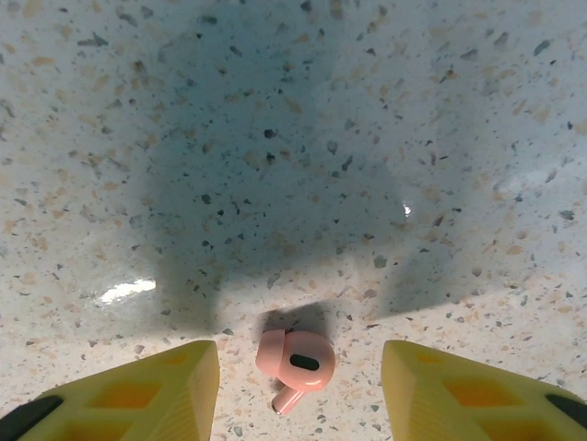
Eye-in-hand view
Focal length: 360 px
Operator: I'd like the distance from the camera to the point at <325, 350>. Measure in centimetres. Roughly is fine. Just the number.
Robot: 9
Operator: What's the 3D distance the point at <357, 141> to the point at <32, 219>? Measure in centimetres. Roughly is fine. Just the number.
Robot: 8
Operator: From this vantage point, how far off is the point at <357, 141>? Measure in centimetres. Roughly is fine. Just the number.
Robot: 8
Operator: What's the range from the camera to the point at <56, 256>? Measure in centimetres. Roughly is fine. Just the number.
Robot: 9
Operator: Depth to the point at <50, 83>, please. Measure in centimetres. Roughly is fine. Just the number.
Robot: 7
